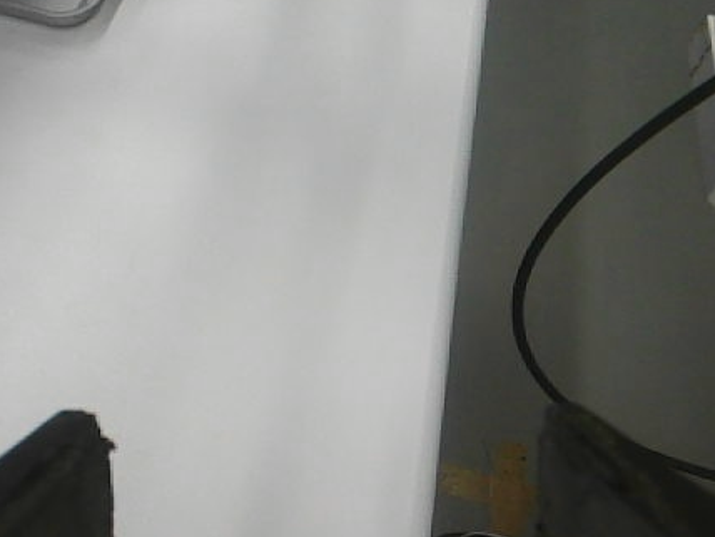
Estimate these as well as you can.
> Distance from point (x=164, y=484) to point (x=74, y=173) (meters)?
About 0.137 m, straight-line.
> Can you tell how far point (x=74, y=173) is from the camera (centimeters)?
Close to 32.9 cm.
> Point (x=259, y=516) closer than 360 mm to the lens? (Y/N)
Y
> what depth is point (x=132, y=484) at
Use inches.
About 10.4 in from the camera.
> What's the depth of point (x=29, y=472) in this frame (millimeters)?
I'd estimate 90 mm.
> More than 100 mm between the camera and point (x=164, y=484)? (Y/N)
Y
